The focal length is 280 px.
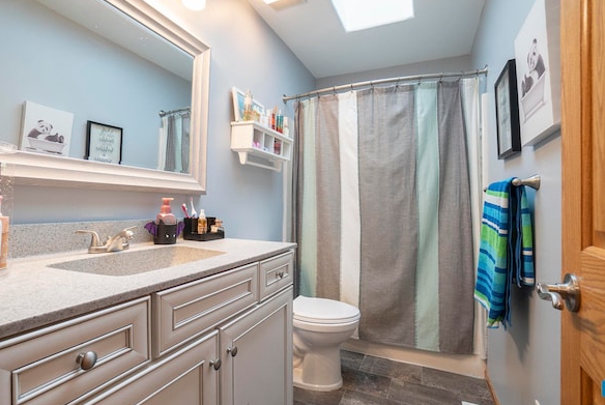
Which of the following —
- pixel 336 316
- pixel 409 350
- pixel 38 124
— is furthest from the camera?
pixel 409 350

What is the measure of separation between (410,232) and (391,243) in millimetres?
158

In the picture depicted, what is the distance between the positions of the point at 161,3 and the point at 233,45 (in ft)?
1.74

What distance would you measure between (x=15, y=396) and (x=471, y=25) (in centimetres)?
281

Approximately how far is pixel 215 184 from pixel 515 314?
5.34 ft

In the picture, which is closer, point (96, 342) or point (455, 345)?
point (96, 342)

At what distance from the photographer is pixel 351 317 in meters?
1.67

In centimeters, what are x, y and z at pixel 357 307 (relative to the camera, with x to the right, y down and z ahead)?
(41, 77, 208)

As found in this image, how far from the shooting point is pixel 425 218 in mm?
1960

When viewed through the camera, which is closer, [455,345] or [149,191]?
[149,191]

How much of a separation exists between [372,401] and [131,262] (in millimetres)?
1483

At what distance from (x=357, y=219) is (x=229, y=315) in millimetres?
1385

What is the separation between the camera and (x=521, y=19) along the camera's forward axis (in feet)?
3.80

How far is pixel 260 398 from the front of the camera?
43.4 inches

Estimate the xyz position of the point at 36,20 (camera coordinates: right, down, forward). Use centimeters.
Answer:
(-85, -58, 90)

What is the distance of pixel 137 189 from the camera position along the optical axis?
1189 millimetres

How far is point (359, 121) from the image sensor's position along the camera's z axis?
6.99 feet

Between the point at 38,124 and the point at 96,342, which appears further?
the point at 38,124

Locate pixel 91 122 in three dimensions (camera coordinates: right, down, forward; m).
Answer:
(-0.78, -0.29, 1.04)

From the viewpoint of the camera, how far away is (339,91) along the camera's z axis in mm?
2717

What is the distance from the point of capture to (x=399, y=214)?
2.02 metres

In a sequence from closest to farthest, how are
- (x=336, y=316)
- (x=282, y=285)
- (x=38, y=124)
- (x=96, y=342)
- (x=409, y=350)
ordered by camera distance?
(x=96, y=342), (x=38, y=124), (x=282, y=285), (x=336, y=316), (x=409, y=350)

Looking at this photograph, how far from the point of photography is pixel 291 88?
247cm
